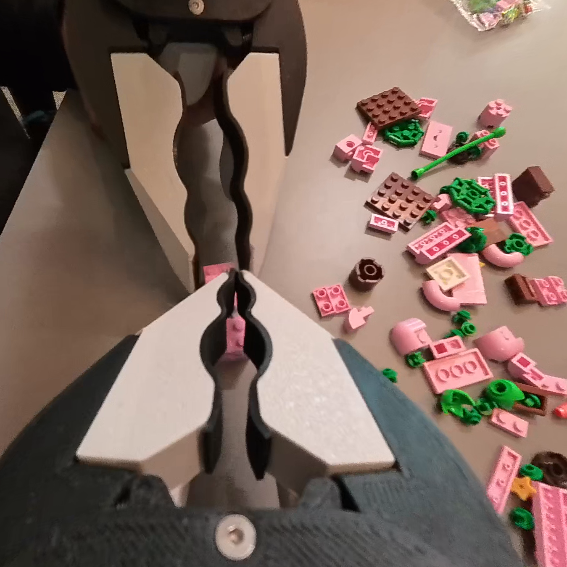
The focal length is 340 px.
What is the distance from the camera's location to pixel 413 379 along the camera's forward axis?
18.1 centimetres

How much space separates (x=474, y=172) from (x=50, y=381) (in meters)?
0.29

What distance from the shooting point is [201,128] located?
0.24m

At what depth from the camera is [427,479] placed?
2.50 inches

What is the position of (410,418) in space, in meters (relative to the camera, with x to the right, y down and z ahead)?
(0.026, 0.029, 0.075)

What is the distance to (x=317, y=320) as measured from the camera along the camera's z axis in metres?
0.19

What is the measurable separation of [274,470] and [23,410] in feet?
0.46

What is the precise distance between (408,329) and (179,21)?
6.70 inches

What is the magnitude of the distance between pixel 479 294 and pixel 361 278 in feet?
0.22

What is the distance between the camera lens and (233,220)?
0.683ft

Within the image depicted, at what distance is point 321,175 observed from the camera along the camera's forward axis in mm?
234

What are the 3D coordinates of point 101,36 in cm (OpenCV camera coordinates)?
(-6.7, -9.0, 12.1)

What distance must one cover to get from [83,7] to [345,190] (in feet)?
0.54

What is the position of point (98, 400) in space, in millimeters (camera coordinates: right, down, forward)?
(-42, 26, 69)

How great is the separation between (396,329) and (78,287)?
173 millimetres

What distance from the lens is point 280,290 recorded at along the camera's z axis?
0.630 feet

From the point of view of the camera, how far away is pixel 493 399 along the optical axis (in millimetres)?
177

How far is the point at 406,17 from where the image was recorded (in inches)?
12.88
